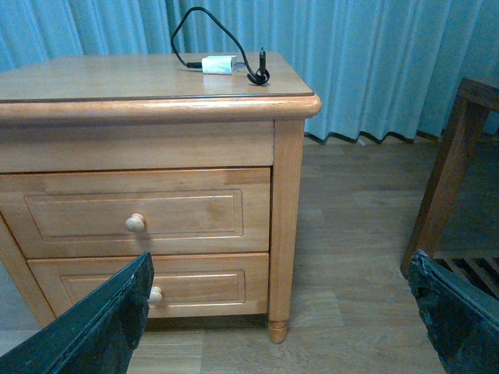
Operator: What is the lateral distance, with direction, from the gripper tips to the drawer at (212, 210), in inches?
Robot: Approximately 2.4 in to the left.
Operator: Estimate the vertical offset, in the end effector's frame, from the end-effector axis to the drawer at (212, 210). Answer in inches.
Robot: Shift 6.6 in down.
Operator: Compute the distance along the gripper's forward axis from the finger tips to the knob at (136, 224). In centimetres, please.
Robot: 25.8 cm in the pointing direction.
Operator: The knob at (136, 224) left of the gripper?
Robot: Yes
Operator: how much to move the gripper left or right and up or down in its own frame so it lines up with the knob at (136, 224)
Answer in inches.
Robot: You'd move 6.3 in to the left and 6.9 in down.
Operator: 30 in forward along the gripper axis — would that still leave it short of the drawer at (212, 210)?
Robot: No
